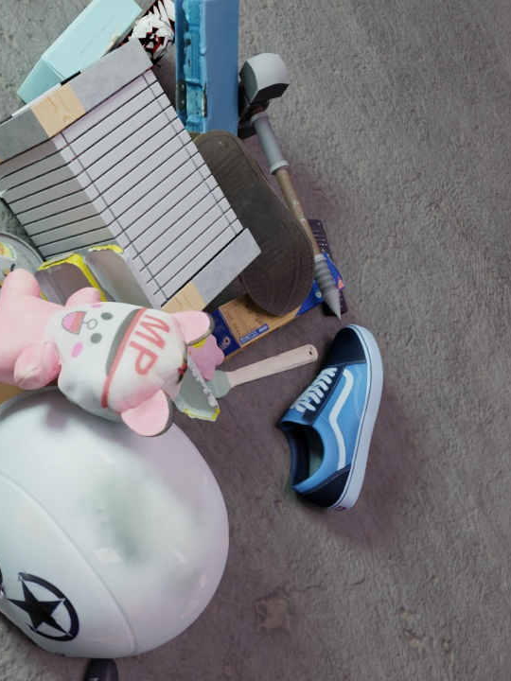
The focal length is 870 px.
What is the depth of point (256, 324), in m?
1.032
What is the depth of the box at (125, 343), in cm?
85.6
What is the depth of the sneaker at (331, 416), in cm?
103.9
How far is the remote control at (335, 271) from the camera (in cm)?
115.9
